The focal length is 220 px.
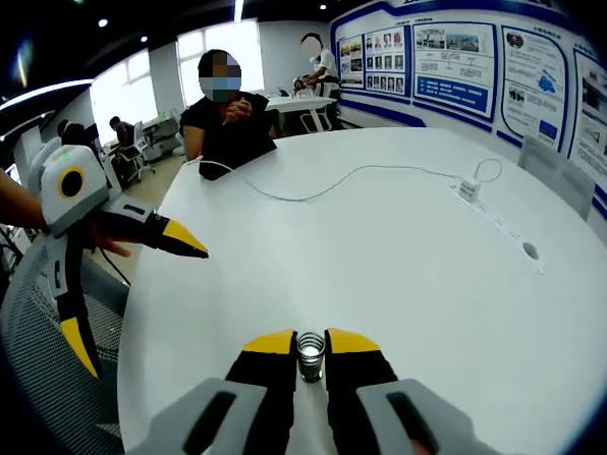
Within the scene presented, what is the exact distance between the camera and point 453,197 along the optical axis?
32.9 cm

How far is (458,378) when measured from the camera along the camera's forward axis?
0.373ft

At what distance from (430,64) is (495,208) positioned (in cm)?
250.0

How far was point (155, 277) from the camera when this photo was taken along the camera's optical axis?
0.239 metres

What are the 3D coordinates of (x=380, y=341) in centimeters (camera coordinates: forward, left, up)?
(16.1, -6.7, -10.1)

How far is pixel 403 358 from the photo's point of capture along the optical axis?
14.4 cm

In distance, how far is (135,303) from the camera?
20.3 cm

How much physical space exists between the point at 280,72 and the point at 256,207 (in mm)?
4519

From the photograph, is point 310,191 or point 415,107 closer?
point 310,191

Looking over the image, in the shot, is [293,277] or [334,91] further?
[334,91]

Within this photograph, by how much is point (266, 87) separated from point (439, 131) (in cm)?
405.4

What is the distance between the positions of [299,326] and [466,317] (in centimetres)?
17.3

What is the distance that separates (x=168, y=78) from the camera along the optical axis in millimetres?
2921

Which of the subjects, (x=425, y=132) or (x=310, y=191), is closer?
(x=310, y=191)

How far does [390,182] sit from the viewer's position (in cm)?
38.3

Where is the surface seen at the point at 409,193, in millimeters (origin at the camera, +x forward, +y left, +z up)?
(346, -189, 61)

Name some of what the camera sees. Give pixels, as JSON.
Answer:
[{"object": "person", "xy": [228, 120]}]

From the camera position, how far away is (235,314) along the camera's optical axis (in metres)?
0.196
